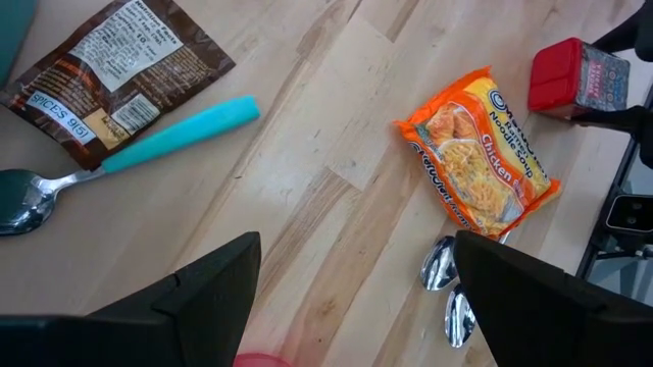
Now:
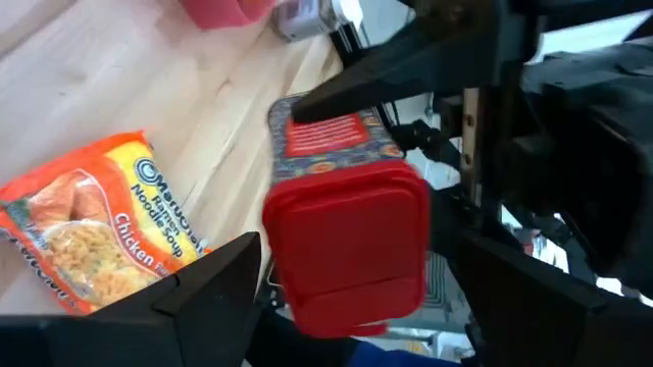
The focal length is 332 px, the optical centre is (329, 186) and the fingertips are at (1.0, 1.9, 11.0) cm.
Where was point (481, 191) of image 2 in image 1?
out of view
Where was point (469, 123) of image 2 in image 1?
out of view
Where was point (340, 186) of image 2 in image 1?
out of view
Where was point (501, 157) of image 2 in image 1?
out of view
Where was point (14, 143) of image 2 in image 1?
[410, 88]
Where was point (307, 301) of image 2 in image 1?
out of view
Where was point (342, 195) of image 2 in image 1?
out of view
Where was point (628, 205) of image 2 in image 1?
out of view
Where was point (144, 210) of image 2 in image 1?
[500, 133]
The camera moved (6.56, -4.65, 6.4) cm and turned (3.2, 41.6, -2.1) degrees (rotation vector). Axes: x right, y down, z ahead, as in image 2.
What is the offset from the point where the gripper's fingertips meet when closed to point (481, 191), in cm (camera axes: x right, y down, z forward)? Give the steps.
Match in image 1: out of view, so can't triangulate
Estimated depth ≈ 16.2 cm
Right of the camera = (x - centre x) · depth / focal length = (481 - 329) · 16.2 / 332 = 7.4 cm
Down from the camera = (y - centre y) · depth / focal length = (191 - 186) · 16.2 / 332 = 0.2 cm
From the fingertips = (right, down, depth) - fingertips = (7.4, 0.2, 16.2) - (1.0, 1.9, 11.0) = (6.4, -1.7, 5.2) cm
Would the fingertips close on that exact spot? no
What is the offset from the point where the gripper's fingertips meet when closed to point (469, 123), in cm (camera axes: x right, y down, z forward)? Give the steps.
Match in image 1: out of view, so can't triangulate
Estimated depth ≈ 15.0 cm
Right of the camera = (x - centre x) · depth / focal length = (469 - 329) · 15.0 / 332 = 6.3 cm
Down from the camera = (y - centre y) · depth / focal length = (123 - 186) · 15.0 / 332 = -2.8 cm
From the fingertips = (right, down, depth) - fingertips = (6.3, -2.8, 15.0) - (1.0, 1.9, 11.0) = (5.3, -4.7, 4.0) cm
Would the fingertips close on that exact spot? no
